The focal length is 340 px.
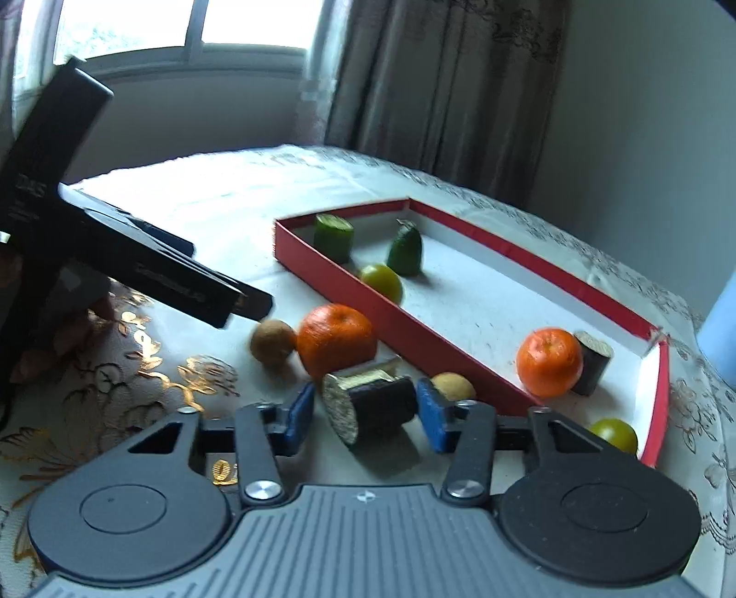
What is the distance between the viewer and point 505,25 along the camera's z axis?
0.843 m

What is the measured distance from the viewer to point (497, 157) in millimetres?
1117

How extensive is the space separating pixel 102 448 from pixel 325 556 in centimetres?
13.2

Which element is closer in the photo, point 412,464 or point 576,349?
point 412,464

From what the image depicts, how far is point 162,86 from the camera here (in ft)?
2.292

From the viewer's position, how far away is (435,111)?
880 mm

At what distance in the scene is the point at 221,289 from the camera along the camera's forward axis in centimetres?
13.8

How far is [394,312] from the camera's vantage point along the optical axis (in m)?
0.196

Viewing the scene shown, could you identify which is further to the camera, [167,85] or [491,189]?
[491,189]

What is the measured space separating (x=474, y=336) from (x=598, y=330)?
0.143 m

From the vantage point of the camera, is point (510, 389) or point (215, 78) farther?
point (215, 78)

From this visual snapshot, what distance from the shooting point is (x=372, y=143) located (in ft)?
2.819

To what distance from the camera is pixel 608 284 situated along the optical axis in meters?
0.387

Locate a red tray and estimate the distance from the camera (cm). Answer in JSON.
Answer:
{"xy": [391, 317], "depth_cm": 19.9}

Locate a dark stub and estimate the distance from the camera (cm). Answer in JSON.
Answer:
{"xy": [593, 364], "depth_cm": 18.9}

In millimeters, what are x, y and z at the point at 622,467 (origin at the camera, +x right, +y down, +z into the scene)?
(55, 34, 52)

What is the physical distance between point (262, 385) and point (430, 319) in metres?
0.131

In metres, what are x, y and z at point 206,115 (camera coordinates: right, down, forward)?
(-0.454, -0.546, 0.801)

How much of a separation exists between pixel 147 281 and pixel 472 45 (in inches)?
43.09
